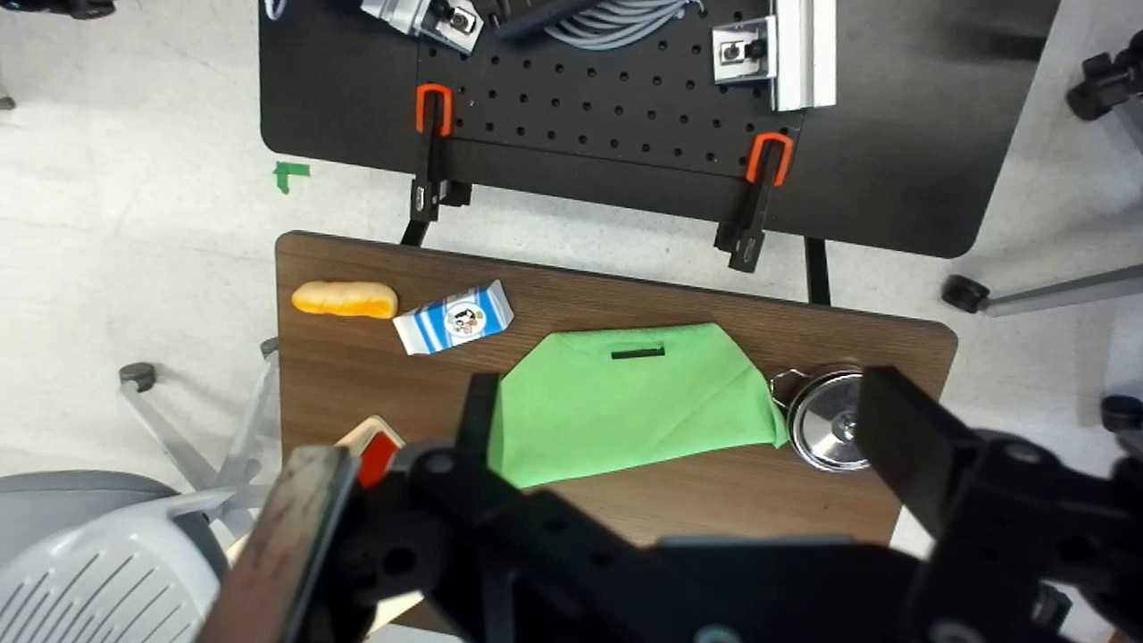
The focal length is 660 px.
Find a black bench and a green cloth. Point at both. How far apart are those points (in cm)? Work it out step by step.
Black bench: pixel (911, 161), depth ≈ 51.5 cm
Green cloth: pixel (634, 397), depth ≈ 63.1 cm
Difference across the image ≈ 28.7 cm
Depth difference = 63.1 − 51.5 = 11.6 cm
Distance = √(difference across the image² + depth difference²) = √(28.7² + 11.6²) = 31.0 cm
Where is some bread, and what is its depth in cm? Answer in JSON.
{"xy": [346, 299], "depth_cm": 61.7}
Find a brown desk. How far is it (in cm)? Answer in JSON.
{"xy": [357, 371], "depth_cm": 66.6}
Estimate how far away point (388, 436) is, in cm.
68.1
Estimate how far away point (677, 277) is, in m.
1.262
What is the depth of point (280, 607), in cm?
8.1
